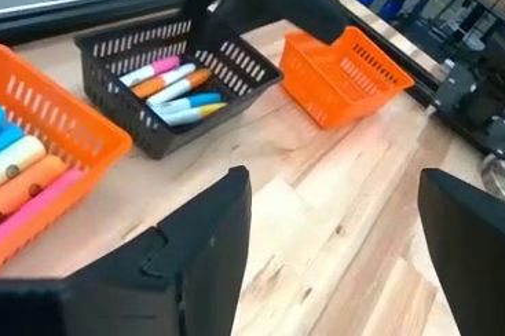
Input: Compute the distance along the gripper's forward axis from the finger tips to the white-capped marker seen at column 196, row 101.
(A) 447 mm
(B) 183 mm
(C) 286 mm
Output: C
Input: How much further along its pointing direction must the tool tip go to reach the level of the black basket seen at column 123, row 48?
(A) 823 mm
(B) 474 mm
(C) 273 mm
Output: C
Input: Is the white-capped marker seen at column 196, row 101 sitting left or right of the fingertips?
(A) left
(B) right
Output: A
